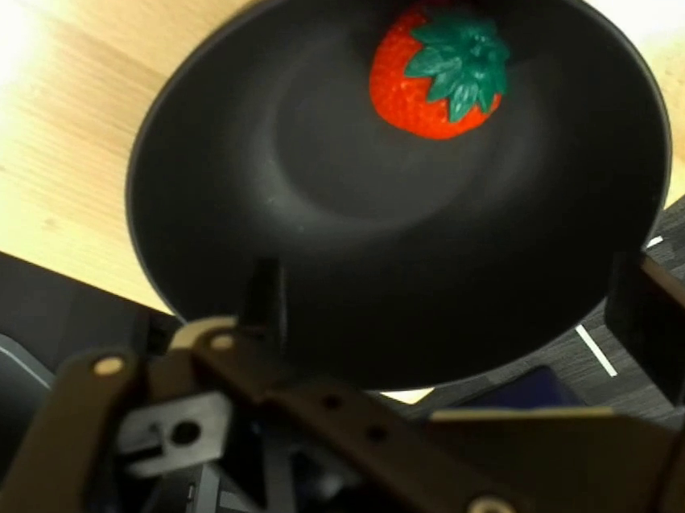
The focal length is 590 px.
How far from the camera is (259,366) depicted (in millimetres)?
103

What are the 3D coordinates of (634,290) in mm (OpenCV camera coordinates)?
(71, 8, 143)

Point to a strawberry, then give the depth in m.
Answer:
(440,74), 0.193 m

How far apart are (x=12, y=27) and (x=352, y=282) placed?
0.529 feet

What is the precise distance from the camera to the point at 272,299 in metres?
0.134

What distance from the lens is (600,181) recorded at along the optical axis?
0.214 m

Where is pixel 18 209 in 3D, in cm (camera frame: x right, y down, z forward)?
(-14.3, -2.1, 26.5)

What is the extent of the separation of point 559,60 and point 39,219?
0.743 ft

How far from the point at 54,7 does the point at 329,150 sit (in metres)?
0.110

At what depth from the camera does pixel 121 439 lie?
3.75 inches

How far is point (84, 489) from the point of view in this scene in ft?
0.256

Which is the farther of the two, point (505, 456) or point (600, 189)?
point (600, 189)

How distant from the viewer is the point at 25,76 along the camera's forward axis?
0.225m

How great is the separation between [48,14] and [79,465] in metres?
0.185

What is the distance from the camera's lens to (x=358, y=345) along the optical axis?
25.7 centimetres

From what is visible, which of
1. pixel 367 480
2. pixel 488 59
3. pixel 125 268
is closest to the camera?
pixel 367 480

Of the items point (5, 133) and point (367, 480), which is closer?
point (367, 480)

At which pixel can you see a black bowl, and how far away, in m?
[211,211], 0.229 m

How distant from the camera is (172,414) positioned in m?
0.100
